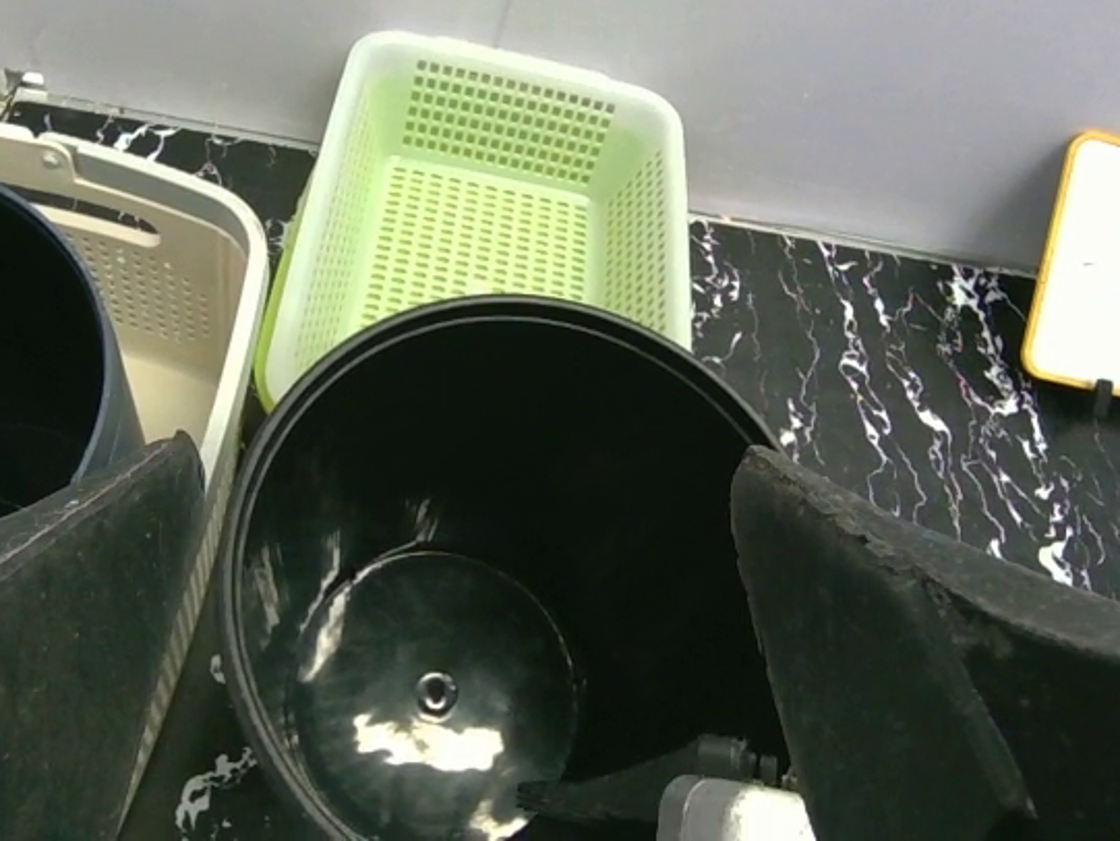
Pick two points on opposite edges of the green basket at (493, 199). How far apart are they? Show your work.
Physical size ≈ 28.6 cm
Opposite edges: (294, 218), (685, 201)
Apparent size = sqrt((685 - 294)^2 + (218 - 201)^2) = 391 px
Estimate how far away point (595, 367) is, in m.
0.401
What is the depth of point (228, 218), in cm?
48.0
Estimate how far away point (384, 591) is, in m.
0.477
